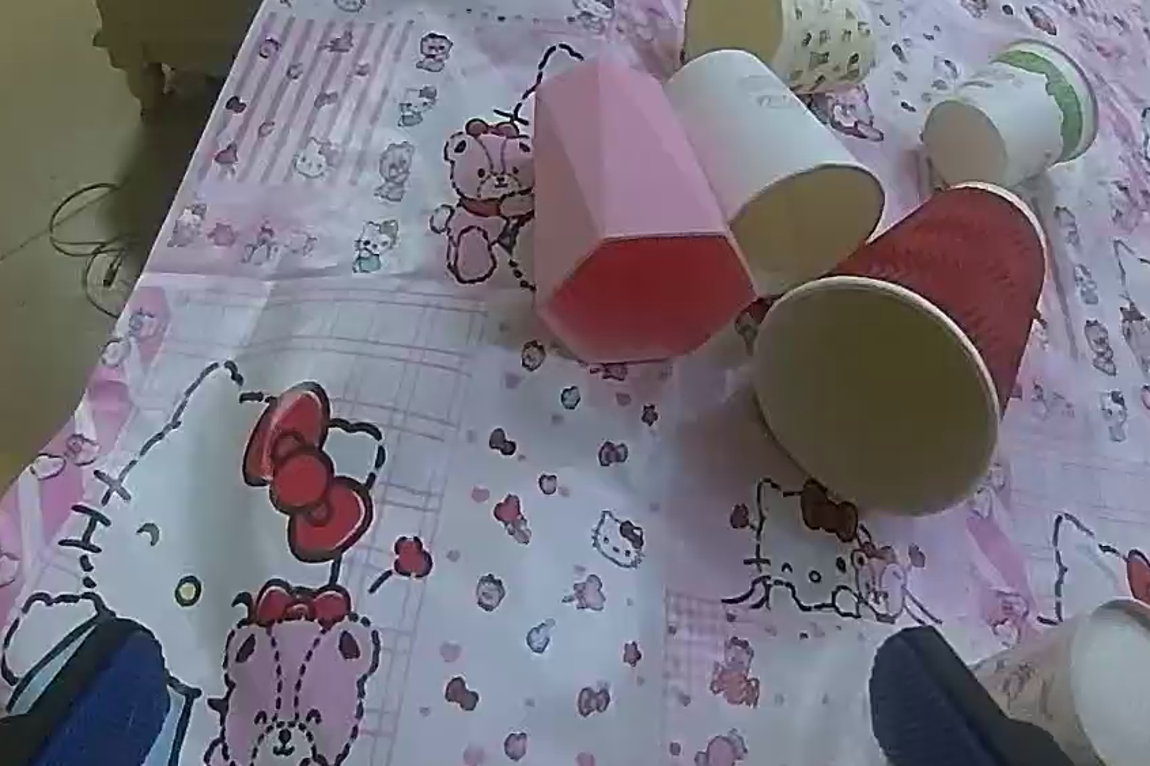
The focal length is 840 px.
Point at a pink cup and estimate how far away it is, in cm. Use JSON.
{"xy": [627, 227], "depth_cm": 23.3}
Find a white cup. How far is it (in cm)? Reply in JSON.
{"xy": [774, 156], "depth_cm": 27.0}
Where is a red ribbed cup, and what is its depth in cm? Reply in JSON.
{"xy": [911, 348], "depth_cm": 22.5}
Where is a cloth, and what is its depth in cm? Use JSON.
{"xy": [510, 632], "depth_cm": 22.0}
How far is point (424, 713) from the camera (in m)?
0.200
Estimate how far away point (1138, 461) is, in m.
0.303
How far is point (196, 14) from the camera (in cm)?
85.2
